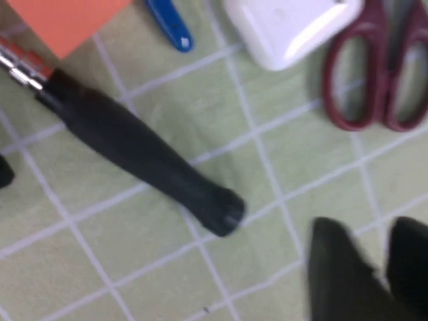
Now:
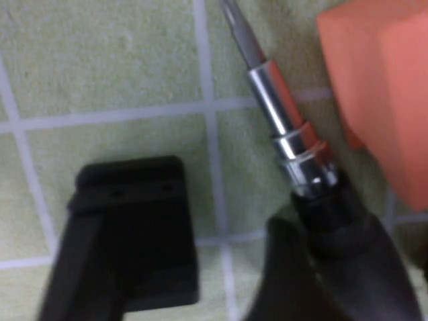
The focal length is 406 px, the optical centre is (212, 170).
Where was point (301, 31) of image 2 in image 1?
out of view
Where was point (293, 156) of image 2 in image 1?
[11, 64]
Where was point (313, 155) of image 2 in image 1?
[24, 59]
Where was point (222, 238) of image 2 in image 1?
[14, 145]
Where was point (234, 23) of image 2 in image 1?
out of view
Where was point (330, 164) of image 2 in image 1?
[41, 63]
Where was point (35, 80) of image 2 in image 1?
out of view
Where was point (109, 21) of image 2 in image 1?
out of view
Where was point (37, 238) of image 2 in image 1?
out of view
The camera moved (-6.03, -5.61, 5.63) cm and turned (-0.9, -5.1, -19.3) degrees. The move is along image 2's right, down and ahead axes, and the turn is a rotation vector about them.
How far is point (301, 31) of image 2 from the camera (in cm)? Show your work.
Match in image 1: out of view, so can't triangulate
Depth by eye ≈ 9.8 cm
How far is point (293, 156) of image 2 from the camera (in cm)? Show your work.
Match in image 1: (11, 64)
Lens distortion: small
With the camera's turn undone = (11, 64) rotated by (0.9, 5.1, 19.3) degrees = (98, 8)
Shift in x = 98 − 293 = -195 px
Pixels from centre = 98 − 212 = -114 px
Depth = (focal length × move right − pixels from centre × move ahead) / shift = (406 × (-6.03) − (-114) × 5.63) / (-195) = (-2448.18 − (-641.82)) / (-195) = -1806.36 / (-195) = 9.3 cm
